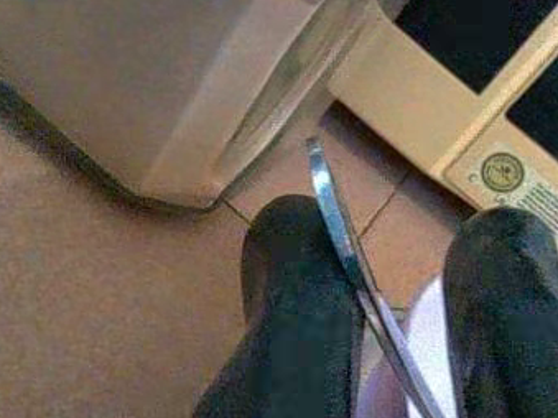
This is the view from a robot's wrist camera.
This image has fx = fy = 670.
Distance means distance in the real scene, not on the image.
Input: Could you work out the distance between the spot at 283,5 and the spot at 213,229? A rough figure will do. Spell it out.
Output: Nine centimetres.
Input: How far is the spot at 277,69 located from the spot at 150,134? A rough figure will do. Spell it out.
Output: Four centimetres.
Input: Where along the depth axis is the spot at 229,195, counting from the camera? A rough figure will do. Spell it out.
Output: Twenty-four centimetres.
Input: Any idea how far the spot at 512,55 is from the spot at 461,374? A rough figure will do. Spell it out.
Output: Twenty-three centimetres.
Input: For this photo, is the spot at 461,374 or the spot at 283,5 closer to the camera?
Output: The spot at 461,374.
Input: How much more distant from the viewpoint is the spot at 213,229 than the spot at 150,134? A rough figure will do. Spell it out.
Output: Four centimetres.
